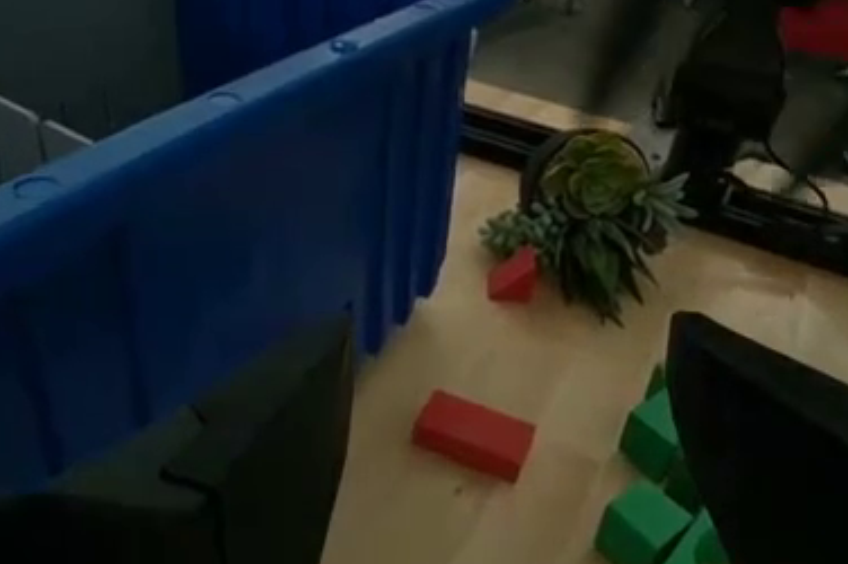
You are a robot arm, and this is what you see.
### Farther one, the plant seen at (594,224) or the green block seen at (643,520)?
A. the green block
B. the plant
B. the plant

